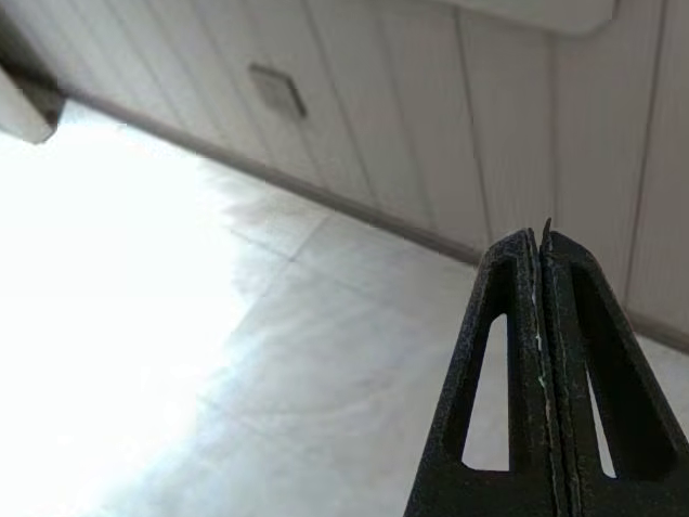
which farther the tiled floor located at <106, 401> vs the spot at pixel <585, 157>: tiled floor located at <106, 401>
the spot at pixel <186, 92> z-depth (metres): 1.410
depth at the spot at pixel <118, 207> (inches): 62.5
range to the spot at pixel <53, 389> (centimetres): 136.8
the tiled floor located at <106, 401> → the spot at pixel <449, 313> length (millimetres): 616
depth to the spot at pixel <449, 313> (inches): 47.5
